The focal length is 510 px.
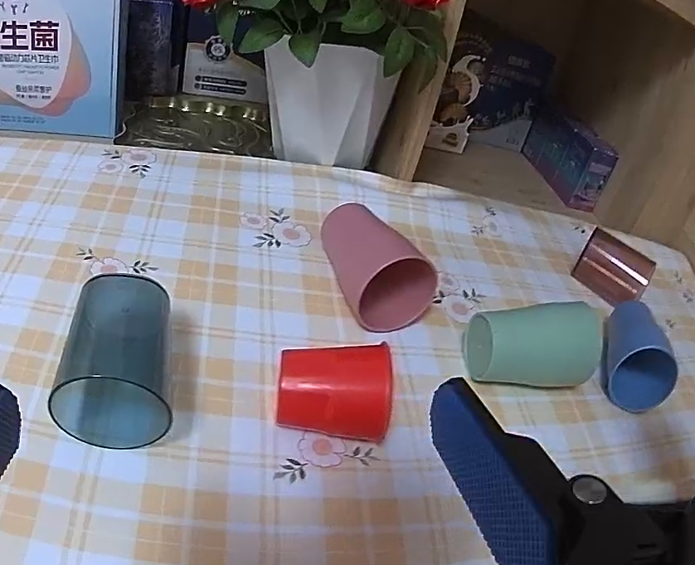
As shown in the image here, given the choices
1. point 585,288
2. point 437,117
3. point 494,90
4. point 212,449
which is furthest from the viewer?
point 494,90

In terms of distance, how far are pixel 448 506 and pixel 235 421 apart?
151mm

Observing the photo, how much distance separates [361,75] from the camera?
50.5 centimetres

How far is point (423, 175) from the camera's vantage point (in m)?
0.730

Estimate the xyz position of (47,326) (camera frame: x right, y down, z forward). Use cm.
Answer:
(-20.9, 3.5, 31.5)

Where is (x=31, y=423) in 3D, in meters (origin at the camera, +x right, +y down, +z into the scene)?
(-0.185, 0.091, 0.259)

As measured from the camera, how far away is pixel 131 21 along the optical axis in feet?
1.954

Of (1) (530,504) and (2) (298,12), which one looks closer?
(1) (530,504)

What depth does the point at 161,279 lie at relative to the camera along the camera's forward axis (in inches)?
15.27

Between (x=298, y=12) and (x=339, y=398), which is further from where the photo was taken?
(x=298, y=12)

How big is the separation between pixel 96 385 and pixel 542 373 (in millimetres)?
324

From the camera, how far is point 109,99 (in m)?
0.555

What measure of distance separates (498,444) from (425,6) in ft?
1.351

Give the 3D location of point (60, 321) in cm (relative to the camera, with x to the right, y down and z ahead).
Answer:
(-20.3, 3.1, 32.3)

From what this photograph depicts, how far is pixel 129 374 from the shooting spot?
24.0 centimetres

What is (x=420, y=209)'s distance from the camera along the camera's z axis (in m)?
0.571

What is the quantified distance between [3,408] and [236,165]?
0.494m

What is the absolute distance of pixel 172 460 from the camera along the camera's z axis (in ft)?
0.912

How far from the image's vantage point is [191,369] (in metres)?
0.332

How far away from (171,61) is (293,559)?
680 millimetres

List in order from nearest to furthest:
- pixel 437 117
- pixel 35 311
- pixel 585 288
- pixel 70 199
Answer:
1. pixel 35 311
2. pixel 70 199
3. pixel 585 288
4. pixel 437 117

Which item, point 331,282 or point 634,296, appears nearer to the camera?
point 331,282

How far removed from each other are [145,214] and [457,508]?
364mm
